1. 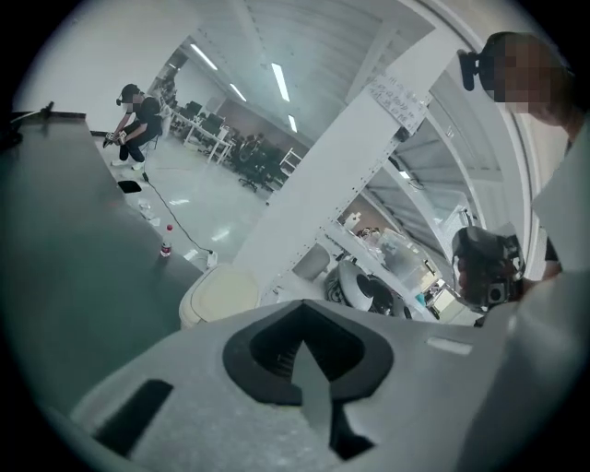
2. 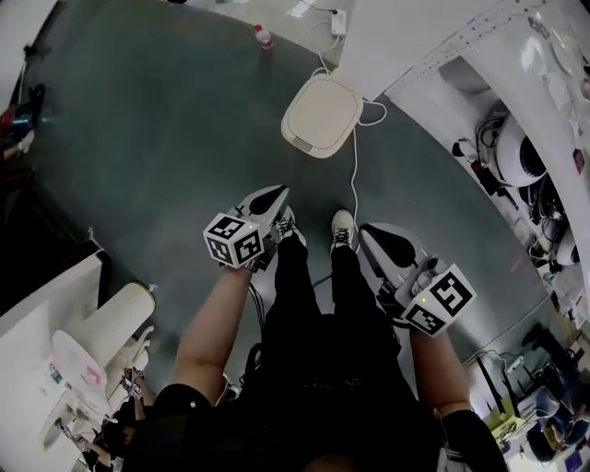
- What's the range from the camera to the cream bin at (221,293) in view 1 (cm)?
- It's about 39.7 cm away.
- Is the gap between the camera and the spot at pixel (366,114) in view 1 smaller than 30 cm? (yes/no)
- no
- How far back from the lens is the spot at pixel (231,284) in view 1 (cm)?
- About 45.1 cm.
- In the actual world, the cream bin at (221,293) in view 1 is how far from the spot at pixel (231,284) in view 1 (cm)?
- Best guess: 5.7 cm.
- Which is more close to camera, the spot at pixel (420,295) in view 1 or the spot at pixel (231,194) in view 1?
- The spot at pixel (420,295) in view 1 is closer to the camera.
